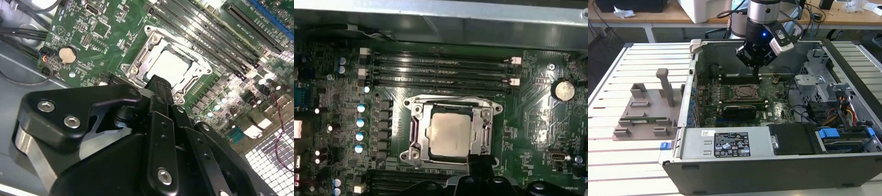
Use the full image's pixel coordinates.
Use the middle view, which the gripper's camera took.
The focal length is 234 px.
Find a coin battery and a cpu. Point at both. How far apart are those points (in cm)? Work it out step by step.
Coin battery: pixel (563, 89), depth ≈ 23.9 cm
Cpu: pixel (449, 134), depth ≈ 23.7 cm
Gap in the image plane ≈ 12.6 cm
Depth gap = 23.9 - 23.7 = 0.2 cm
Total distance = √(gap in the image plane² + depth gap²) = √(12.6² + 0.2²) = 12.6 cm
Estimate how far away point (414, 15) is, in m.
0.096
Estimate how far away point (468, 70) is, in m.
0.243
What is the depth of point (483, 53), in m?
0.244
